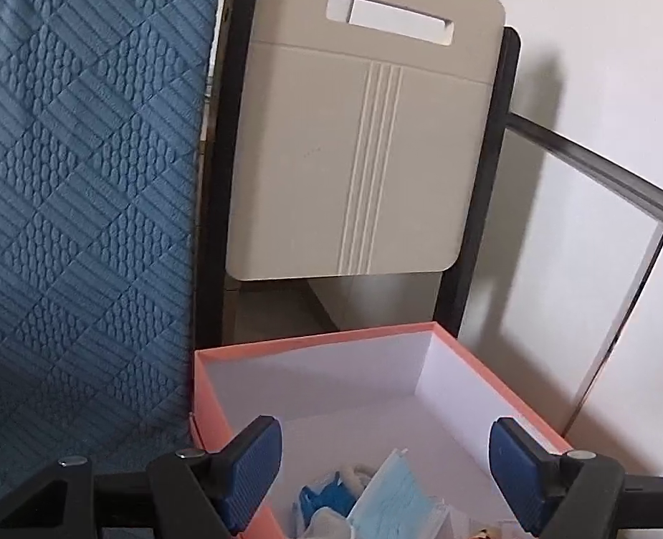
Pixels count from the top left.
how about point (641,191), is it farther than 98 cm from the camera
Yes or no? No.
Say which is more distant from the camera: the folded beige chair located at (365,132) or the blue quilted cushion located at (29,197). folded beige chair
Range to the pink box located at (214,405)? Use centimetres. Digits only. 46.4
Work out which of point (71,532) and the light blue face mask located at (398,509) is closer to the camera. point (71,532)
